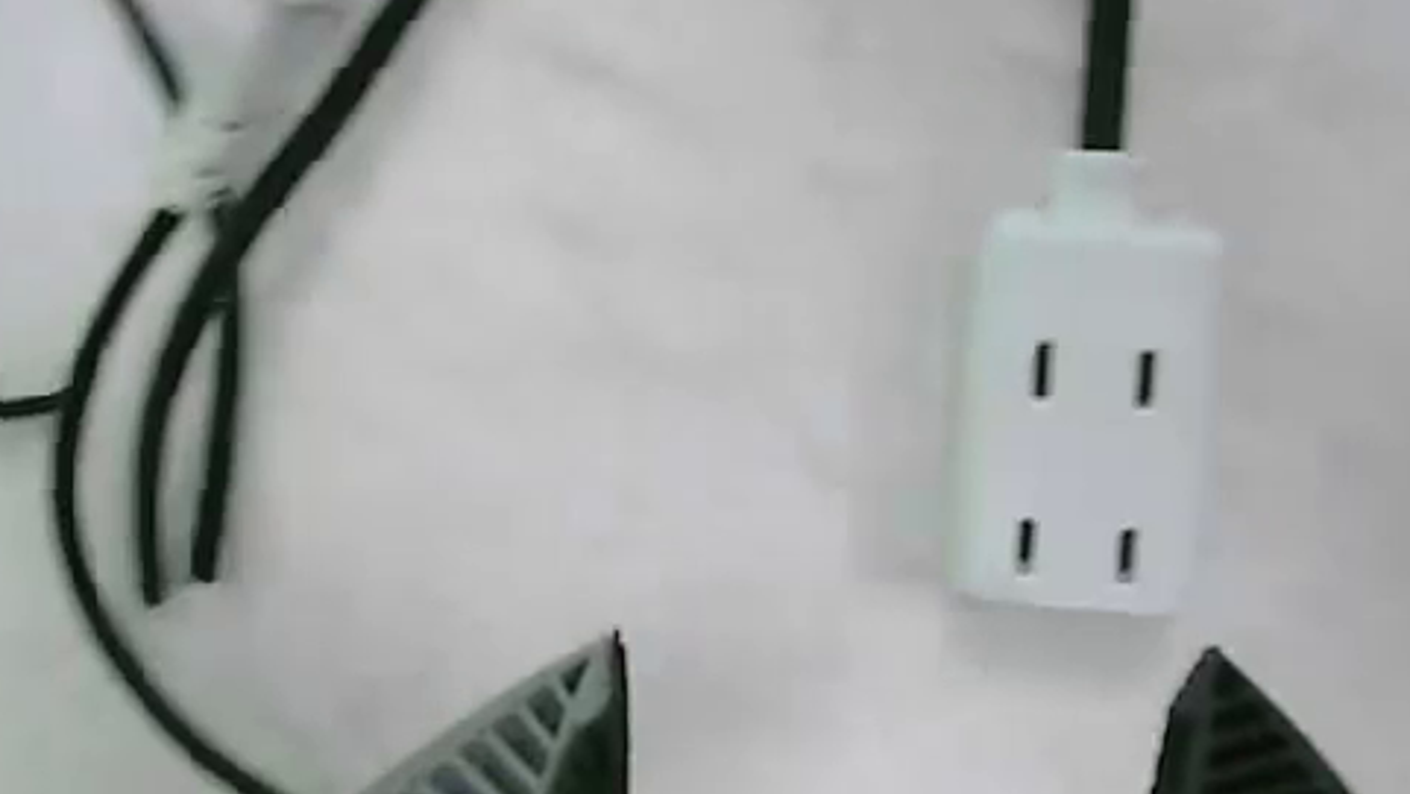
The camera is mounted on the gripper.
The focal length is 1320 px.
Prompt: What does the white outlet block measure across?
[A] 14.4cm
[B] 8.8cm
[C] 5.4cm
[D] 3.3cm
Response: [D]

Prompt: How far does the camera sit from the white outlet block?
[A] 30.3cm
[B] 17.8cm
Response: [B]

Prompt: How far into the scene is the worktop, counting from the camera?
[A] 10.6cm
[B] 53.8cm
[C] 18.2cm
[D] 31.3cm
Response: [C]

